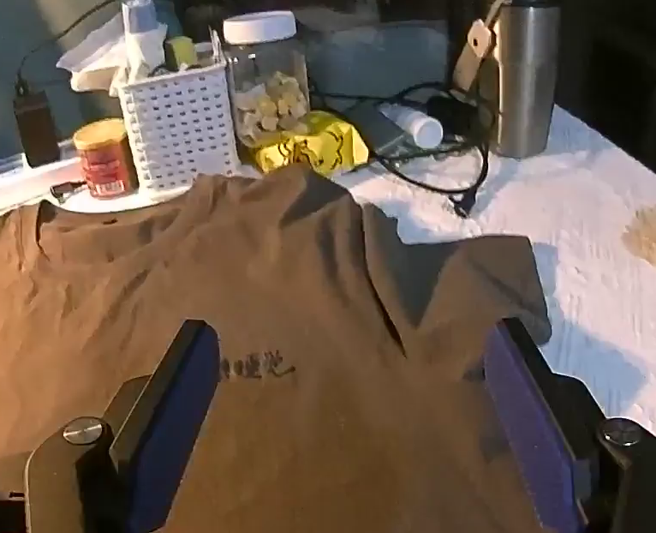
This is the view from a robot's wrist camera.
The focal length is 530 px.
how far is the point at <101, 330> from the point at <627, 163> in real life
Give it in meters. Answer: 0.485 m
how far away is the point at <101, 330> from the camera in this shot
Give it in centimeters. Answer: 32.5 cm
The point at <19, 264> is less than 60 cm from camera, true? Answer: Yes
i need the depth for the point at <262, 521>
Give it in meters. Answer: 0.224 m
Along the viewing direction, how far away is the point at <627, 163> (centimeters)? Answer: 45.6 cm
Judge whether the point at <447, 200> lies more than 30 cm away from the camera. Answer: Yes
